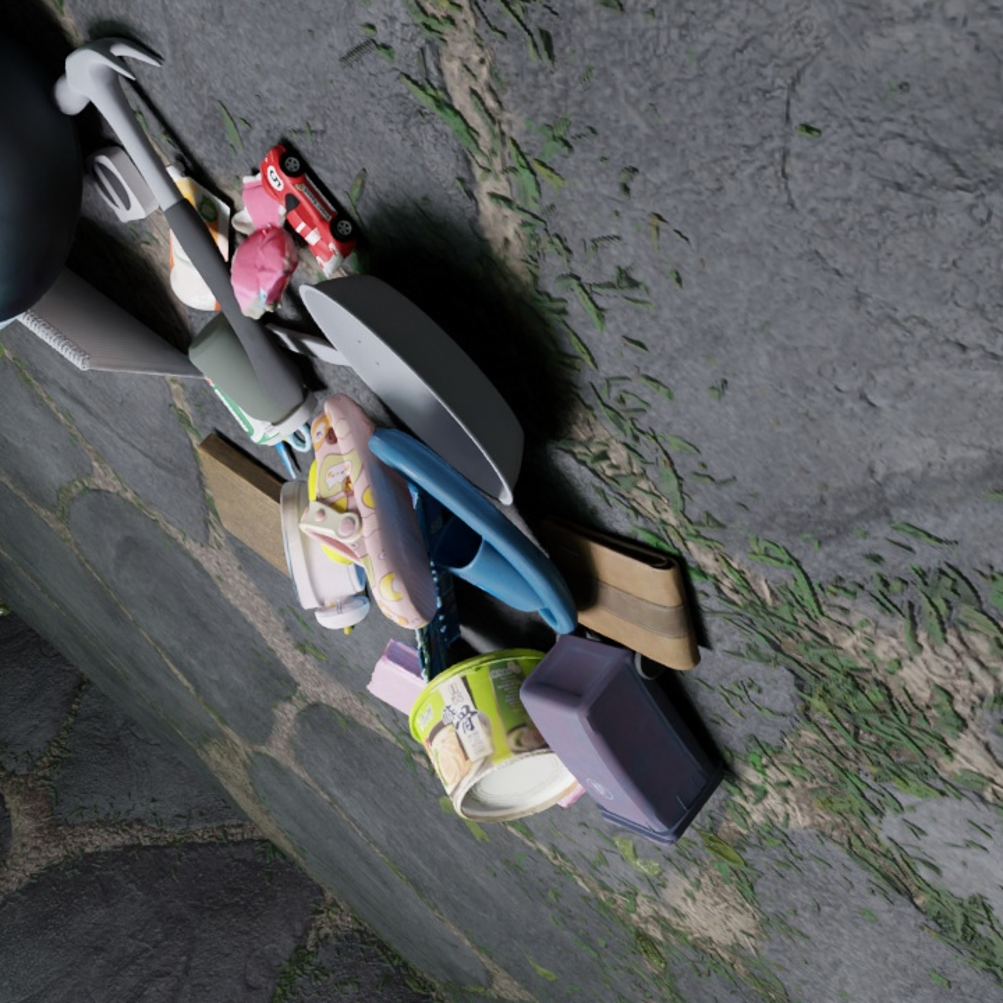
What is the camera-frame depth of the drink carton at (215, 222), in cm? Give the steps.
Edge pixels: (198, 183), (200, 311)
True size parallel to the image plane ≈ 10.4 cm
Apparent size = √((200 − 198)² + (311 − 183)²) = 128 px
Focal length ≈ 1280 px
Distance = focal length × true size / apparent size = 1280 × 10.4 / 128 = 104.0 cm
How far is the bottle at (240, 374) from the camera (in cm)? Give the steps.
Edge pixels: (196, 335), (299, 429)
True size parallel to the image plane ≈ 11.6 cm
Apparent size = √((299 − 196)² + (429 − 335)²) = 139 px
Distance = focal length × true size / apparent size = 1280 × 11.6 / 139 = 106.8 cm
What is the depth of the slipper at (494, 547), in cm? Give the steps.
Edge pixels: (370, 438), (571, 633)
True size parallel to the image plane ≈ 20.1 cm
Apparent size = √((571 − 370)² + (633 − 438)²) = 280 px
Distance = focal length × true size / apparent size = 1280 × 20.1 / 280 = 91.9 cm
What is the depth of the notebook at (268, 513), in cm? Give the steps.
Edge pixels: (197, 448), (342, 580)
True size parallel to the image plane ≈ 20.4 cm
Apparent size = √((342 − 197)² + (580 − 448)²) = 196 px
Distance = focal length × true size / apparent size = 1280 × 20.4 / 196 = 133.2 cm
